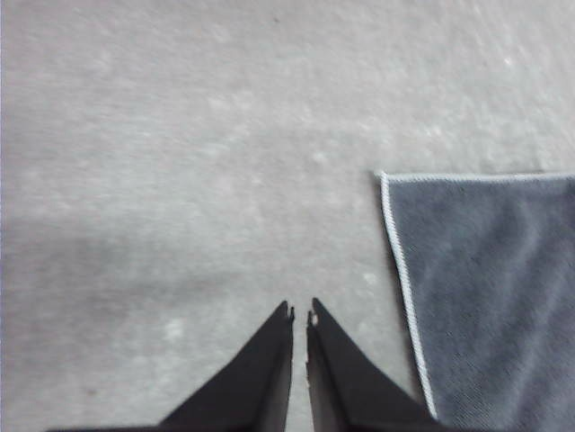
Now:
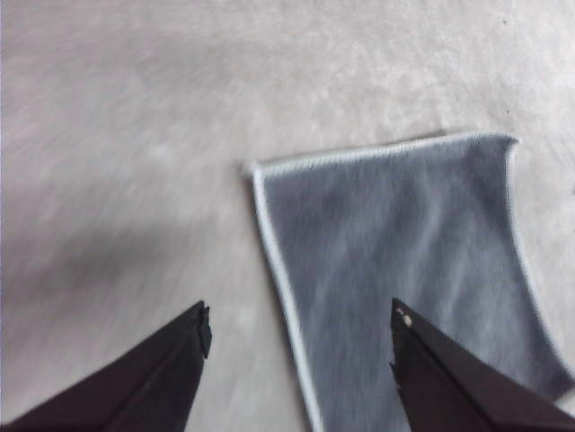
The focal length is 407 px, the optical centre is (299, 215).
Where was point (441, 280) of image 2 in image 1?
[538, 293]
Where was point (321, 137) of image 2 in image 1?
[433, 161]
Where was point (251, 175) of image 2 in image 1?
[379, 179]
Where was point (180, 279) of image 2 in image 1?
[329, 238]
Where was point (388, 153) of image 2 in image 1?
[491, 180]
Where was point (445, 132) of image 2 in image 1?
[544, 172]
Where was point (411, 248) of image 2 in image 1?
[509, 260]
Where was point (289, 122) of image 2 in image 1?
[409, 148]
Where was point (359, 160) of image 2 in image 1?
[465, 182]
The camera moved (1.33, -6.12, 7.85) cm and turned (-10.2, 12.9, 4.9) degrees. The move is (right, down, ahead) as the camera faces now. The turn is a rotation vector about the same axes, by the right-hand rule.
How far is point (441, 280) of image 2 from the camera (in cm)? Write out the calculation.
In image 1: (538, 293)
Lens distortion: small
Without the rotation = (538, 293) rotated by (10.2, -12.9, -4.9) degrees = (427, 201)
Parallax in y = 201 - 280 = -79 px
Pixels from centre = 201 - 215 = -14 px
Depth = (focal length · move down - pixels from centre · move ahead) / parallax = (407 · (-6.12) - (-14) · 7.85) / (-79) = (-2490.84 - (-109.9)) / (-79) = -2380.94 / (-79) = 30.1 cm
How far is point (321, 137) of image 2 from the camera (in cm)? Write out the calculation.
In image 1: (433, 161)
Lens distortion: small
Without the rotation = (433, 161) rotated by (10.2, -12.9, -4.9) degrees = (332, 81)
Parallax in y = 81 - 137 = -56 px
Pixels from centre = 81 - 215 = -134 px
Depth = (focal length · move down - pixels from centre · move ahead) / parallax = (407 · (-6.12) - (-134) · 7.85) / (-56) = (-2490.84 - (-1051.9)) / (-56) = -1438.94 / (-56) = 25.7 cm
